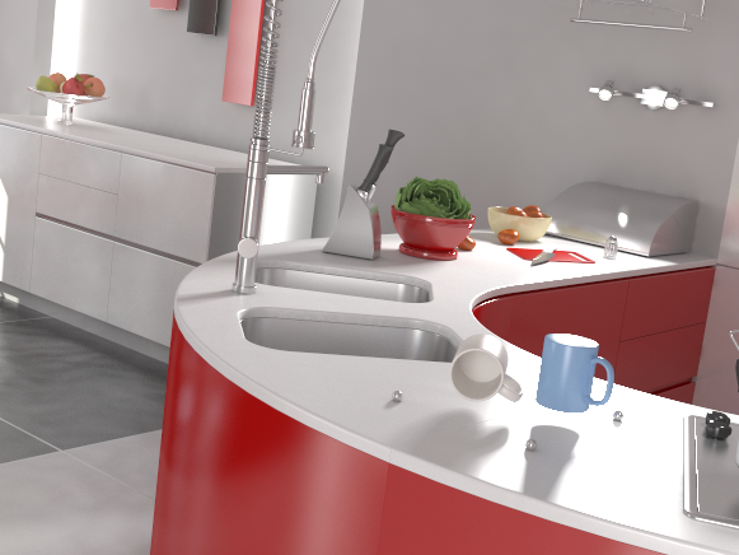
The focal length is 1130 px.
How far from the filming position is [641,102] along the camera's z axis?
3782mm

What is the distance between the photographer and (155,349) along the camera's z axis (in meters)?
4.88

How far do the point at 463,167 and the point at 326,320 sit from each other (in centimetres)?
219

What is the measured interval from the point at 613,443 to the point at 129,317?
3.58 m

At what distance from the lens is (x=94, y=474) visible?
11.7ft

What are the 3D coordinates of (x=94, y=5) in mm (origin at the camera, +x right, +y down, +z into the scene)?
(-1475, -1459, 6032)

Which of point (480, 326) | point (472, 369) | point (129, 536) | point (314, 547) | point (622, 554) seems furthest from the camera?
point (129, 536)

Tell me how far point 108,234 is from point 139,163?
39 centimetres

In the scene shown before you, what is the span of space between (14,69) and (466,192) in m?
3.11

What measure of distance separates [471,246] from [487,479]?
71.1 inches

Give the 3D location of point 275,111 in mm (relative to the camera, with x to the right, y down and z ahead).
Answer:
(-436, -770, 5210)

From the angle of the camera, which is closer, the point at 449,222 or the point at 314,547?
the point at 314,547

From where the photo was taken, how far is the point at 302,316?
7.20 ft

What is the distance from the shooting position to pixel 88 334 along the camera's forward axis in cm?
515

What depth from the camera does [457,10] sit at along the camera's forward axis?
14.0 feet

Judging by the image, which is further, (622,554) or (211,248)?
(211,248)

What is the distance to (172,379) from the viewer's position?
206cm

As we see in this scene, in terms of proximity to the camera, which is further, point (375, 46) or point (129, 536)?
point (375, 46)

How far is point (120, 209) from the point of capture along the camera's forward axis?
4900mm

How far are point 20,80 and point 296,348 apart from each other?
449 centimetres

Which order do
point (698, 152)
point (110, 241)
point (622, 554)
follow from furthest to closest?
point (110, 241) > point (698, 152) > point (622, 554)

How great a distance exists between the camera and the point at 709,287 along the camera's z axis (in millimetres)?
3659

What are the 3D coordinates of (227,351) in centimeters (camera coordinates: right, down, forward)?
(-23, 12, 183)
